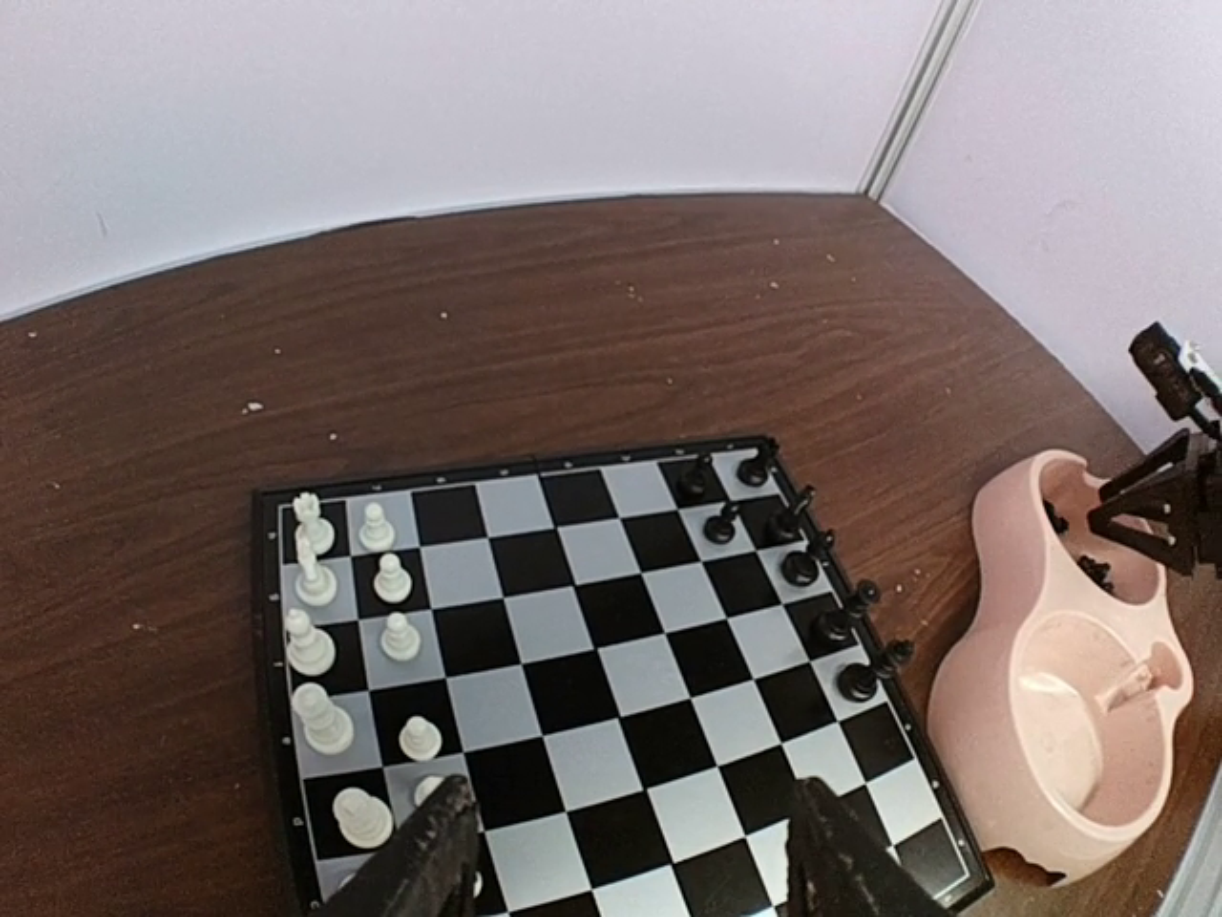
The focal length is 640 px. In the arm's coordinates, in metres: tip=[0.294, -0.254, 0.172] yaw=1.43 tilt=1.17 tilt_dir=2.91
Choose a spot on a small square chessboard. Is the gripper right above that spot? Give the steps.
Small square chessboard: pixel (621, 673)
Where the gripper would land: (545, 887)
Offset right in the picture ≈ 0.026 m
Offset up in the picture ≈ 0.090 m
Picture right, in the arm's axes = (cos(yaw), sin(yaw)) = (cos(1.43), sin(1.43)) = (0.140, 0.990)
Picture up, in the arm's axes = (-sin(yaw), cos(yaw)) = (-0.990, 0.140)
Move = offset right · picture right + offset up · picture up = 0.026 · (0.140, 0.990) + 0.090 · (-0.990, 0.140) = (-0.085, 0.038) m
Goal = tip + move = (0.294, -0.254) + (-0.085, 0.038) = (0.209, -0.216) m
Length of the move = √((-0.085)² + 0.038²) = 0.093 m
Lined up (within 0.02 m)? 0.093 ≥ 0.02, so no
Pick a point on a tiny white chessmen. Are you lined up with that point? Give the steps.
Tiny white chessmen: pixel (367, 822)
Where the gripper would land: (545, 887)
Offset right in the picture ≈ -0.065 m
Offset up in the picture ≈ 0.014 m
Picture right, in the arm's axes = (cos(yaw), sin(yaw)) = (cos(1.43), sin(1.43)) = (0.140, 0.990)
Picture up, in the arm's axes = (-sin(yaw), cos(yaw)) = (-0.990, 0.140)
Move = offset right · picture right + offset up · picture up = -0.065 · (0.140, 0.990) + 0.014 · (-0.990, 0.140) = (-0.023, -0.062) m
Goal = tip + move = (0.294, -0.254) + (-0.023, -0.062) = (0.271, -0.316) m
Length of the move = √((-0.023)² + (-0.062)²) = 0.066 m
Lined up (within 0.02 m)? 0.066 ≥ 0.02, so no
